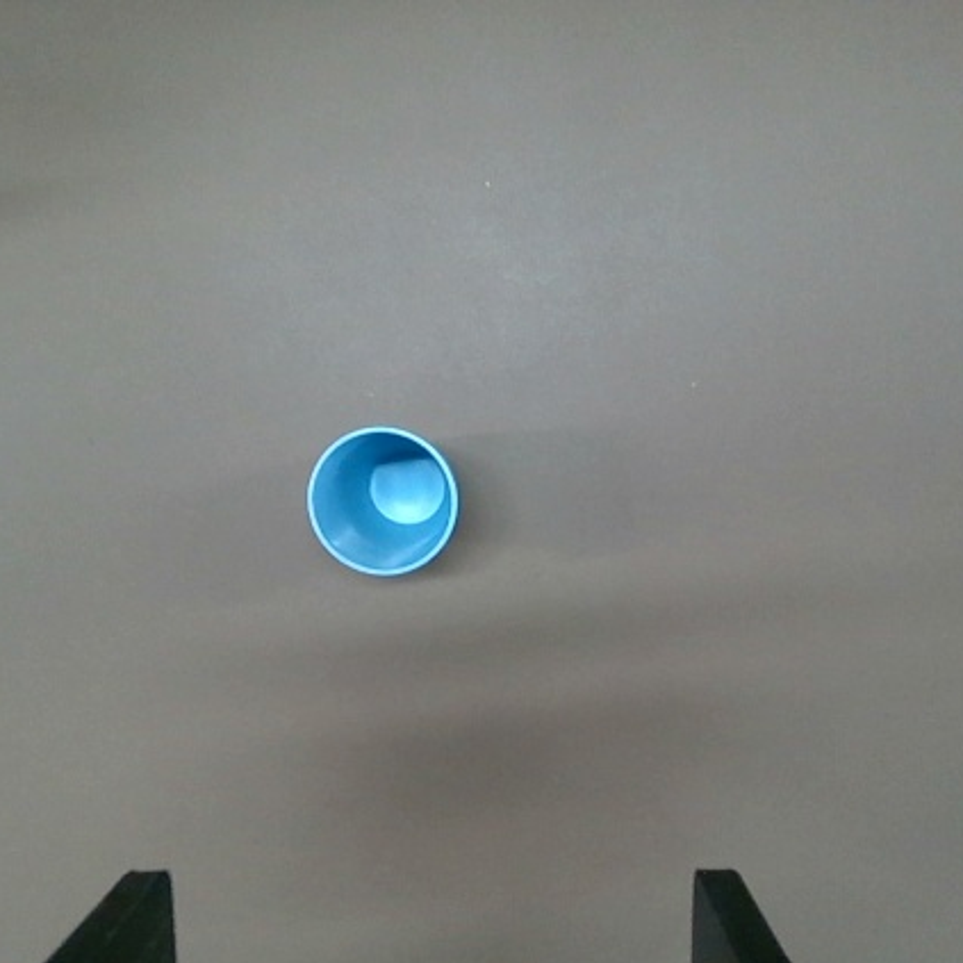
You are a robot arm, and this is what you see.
| jaw tips to the blue cup forward along the approach axis (cm) | 41.0 |
| fingertip aim correction toward the blue cup (cm) | 6.1 left, 7.0 up |
